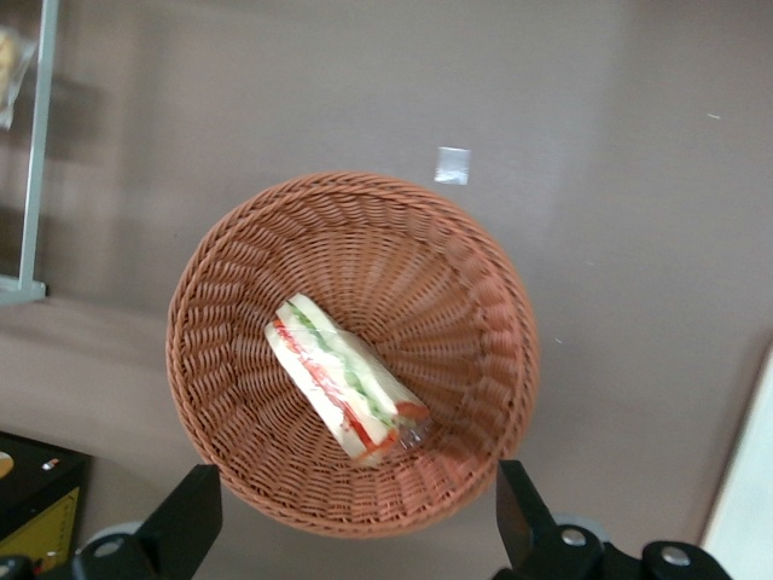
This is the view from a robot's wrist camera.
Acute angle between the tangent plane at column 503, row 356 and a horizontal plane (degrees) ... 62
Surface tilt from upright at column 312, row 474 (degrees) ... 31
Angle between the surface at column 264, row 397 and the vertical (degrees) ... 82
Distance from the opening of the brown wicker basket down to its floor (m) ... 0.05
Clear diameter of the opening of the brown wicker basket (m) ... 0.27
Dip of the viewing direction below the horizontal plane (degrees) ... 83
